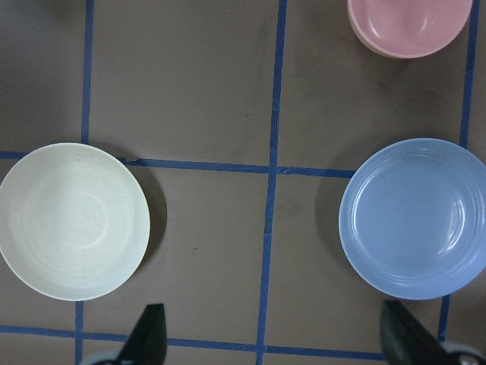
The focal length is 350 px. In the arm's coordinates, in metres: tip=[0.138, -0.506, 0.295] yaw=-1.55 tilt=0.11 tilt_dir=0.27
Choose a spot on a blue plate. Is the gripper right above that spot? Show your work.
Blue plate: pixel (412, 231)
Spot straight below the gripper: (260, 224)
Error right in the image ~ 0.195 m
Error up in the image ~ -0.012 m
Image right, in the arm's axes = (cos(yaw), sin(yaw)) = (cos(-1.55), sin(-1.55)) = (0.021, -1.000)
Image up, in the arm's axes = (-sin(yaw), cos(yaw)) = (1.000, 0.021)
Move = error right * image right + error up * image up = 0.195 * (0.021, -1.000) + (-0.012) * (1.000, 0.021) = (-0.008, -0.195) m
New position = tip + move = (0.138, -0.506) + (-0.008, -0.195) = (0.130, -0.701) m
Length of the move = sqrt((-0.008)**2 + (-0.195)**2) = 0.195 m
Lined up (within 0.02 m)? 0.195 >= 0.02, so no
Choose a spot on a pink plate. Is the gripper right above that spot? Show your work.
Pink plate: pixel (397, 28)
Spot straight below the gripper: (260, 224)
Error right in the image ~ 0.173 m
Error up in the image ~ 0.241 m
Image right, in the arm's axes = (cos(yaw), sin(yaw)) = (cos(-1.55), sin(-1.55)) = (0.021, -1.000)
Image up, in the arm's axes = (-sin(yaw), cos(yaw)) = (1.000, 0.021)
Move = error right * image right + error up * image up = 0.173 * (0.021, -1.000) + 0.241 * (1.000, 0.021) = (0.245, -0.168) m
New position = tip + move = (0.138, -0.506) + (0.245, -0.168) = (0.383, -0.674) m
Length of the move = sqrt(0.245**2 + (-0.168)**2) = 0.297 m
Lined up (within 0.02 m)? 0.297 >= 0.02, so no
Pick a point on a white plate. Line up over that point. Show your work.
White plate: pixel (74, 220)
Spot straight below the gripper: (260, 224)
Error right in the image ~ -0.244 m
Error up in the image ~ 0.010 m
Image right, in the arm's axes = (cos(yaw), sin(yaw)) = (cos(-1.55), sin(-1.55)) = (0.021, -1.000)
Image up, in the arm's axes = (-sin(yaw), cos(yaw)) = (1.000, 0.021)
Move = error right * image right + error up * image up = -0.244 * (0.021, -1.000) + 0.010 * (1.000, 0.021) = (0.005, 0.244) m
New position = tip + move = (0.138, -0.506) + (0.005, 0.244) = (0.143, -0.262) m
Length of the move = sqrt(0.005**2 + 0.244**2) = 0.244 m
Lined up to begin with (within 0.02 m)? 0.244 >= 0.02, so no
